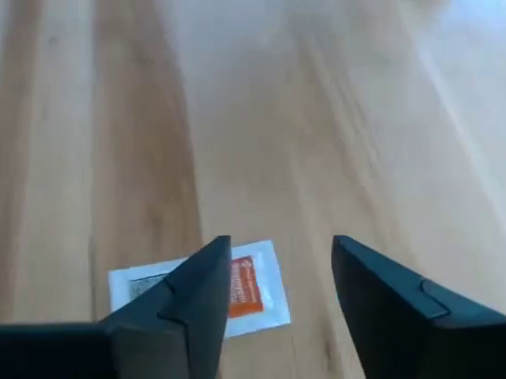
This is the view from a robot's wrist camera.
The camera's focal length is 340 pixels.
Are the gripper fingertips closer than 6 centimeters to the white packet at (258,306)? Answer yes or no.

yes

